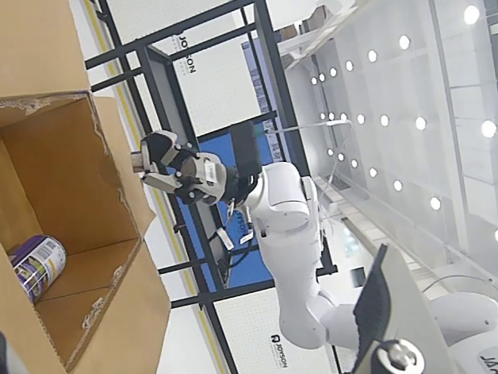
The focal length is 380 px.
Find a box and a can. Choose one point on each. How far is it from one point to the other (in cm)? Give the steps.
Box: pixel (14, 155), depth ≈ 56.2 cm
Can: pixel (39, 260), depth ≈ 47.9 cm
Gap across the image ≈ 16.7 cm
Depth gap = 56.2 - 47.9 = 8.3 cm
Straight-line distance = √(gap across the image² + depth gap²) = √(16.7² + 8.3²) = 18.6 cm
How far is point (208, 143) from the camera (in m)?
3.239
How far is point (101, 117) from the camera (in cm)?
55.7
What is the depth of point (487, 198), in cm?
456.4
